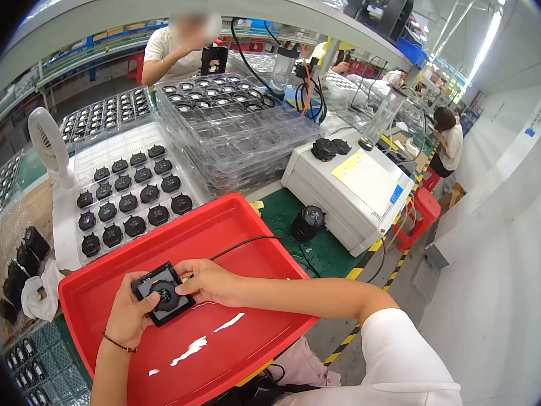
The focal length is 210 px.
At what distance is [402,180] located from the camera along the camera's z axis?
52.3cm

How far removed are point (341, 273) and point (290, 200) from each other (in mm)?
223

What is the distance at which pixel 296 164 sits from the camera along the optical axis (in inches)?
18.85

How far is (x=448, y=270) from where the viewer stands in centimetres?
147.4

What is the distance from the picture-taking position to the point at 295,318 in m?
0.322

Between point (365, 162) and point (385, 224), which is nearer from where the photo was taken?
point (385, 224)

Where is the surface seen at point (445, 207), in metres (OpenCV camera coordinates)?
(2.018, 0.035, 1.773)

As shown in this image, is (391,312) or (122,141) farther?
(122,141)

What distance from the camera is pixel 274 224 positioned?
0.496 m

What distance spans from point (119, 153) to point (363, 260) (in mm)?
733

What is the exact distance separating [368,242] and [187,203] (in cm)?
40.4

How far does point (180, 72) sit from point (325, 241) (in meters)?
1.112

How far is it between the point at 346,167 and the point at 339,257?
0.724 feet

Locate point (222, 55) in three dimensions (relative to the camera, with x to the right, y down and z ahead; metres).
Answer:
(-0.212, -0.622, 0.698)

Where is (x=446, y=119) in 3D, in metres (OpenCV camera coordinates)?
(1.752, -0.871, 1.396)

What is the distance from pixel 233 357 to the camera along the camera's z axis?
263mm

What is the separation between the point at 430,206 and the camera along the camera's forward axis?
1274 millimetres

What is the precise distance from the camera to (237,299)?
27.1 centimetres

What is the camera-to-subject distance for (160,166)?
0.474m

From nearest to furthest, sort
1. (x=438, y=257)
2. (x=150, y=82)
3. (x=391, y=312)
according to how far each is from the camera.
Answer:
1. (x=391, y=312)
2. (x=150, y=82)
3. (x=438, y=257)

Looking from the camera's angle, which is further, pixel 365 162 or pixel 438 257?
pixel 438 257

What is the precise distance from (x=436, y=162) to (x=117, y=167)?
2.556 metres

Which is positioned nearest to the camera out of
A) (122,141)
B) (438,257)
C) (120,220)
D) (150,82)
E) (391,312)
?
(391,312)
